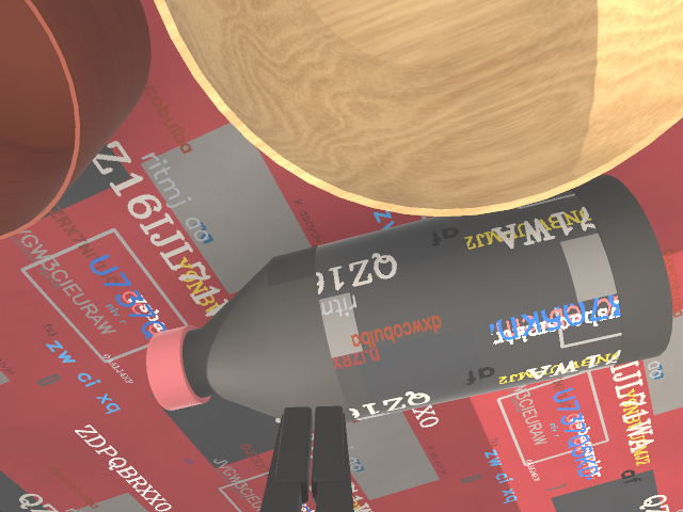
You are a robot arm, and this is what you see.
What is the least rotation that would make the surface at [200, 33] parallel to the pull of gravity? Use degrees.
8 degrees
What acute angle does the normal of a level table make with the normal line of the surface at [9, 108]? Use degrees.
0 degrees
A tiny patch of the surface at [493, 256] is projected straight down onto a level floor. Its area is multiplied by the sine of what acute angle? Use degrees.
30 degrees
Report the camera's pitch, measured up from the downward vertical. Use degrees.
32 degrees
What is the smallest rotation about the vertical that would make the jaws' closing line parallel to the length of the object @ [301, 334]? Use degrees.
13 degrees
